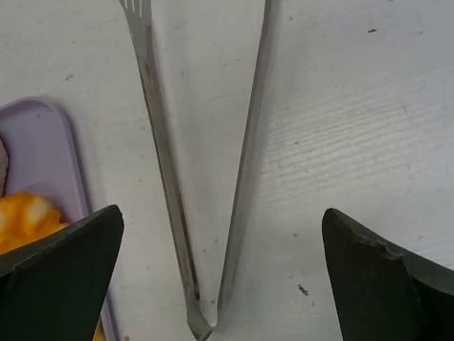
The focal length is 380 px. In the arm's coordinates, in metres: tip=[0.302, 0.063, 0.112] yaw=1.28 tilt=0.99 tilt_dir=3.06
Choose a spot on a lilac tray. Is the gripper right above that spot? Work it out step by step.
Lilac tray: at (33, 127)
Spot straight below the gripper: (273, 211)
Offset right in the image ≈ -0.193 m
Offset up in the image ≈ 0.062 m
Image right, in the arm's axes = (cos(yaw), sin(yaw)) = (cos(1.28), sin(1.28)) = (0.287, 0.958)
Image up, in the arm's axes = (-sin(yaw), cos(yaw)) = (-0.958, 0.287)
Move = offset right · image right + offset up · image up = -0.193 · (0.287, 0.958) + 0.062 · (-0.958, 0.287) = (-0.115, -0.167) m
Target = tip + move = (0.302, 0.063) + (-0.115, -0.167) = (0.187, -0.104) m
Length of the move = √((-0.115)² + (-0.167)²) = 0.203 m
Lined up (within 0.02 m)? 0.203 ≥ 0.02, so no
